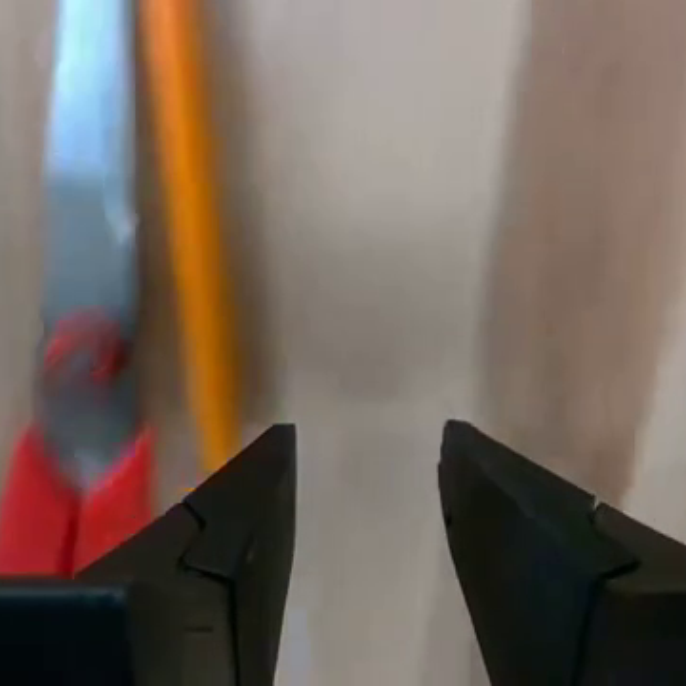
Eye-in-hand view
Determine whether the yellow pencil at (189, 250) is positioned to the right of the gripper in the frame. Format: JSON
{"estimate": false}
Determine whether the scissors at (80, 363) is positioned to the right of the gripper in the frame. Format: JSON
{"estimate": false}
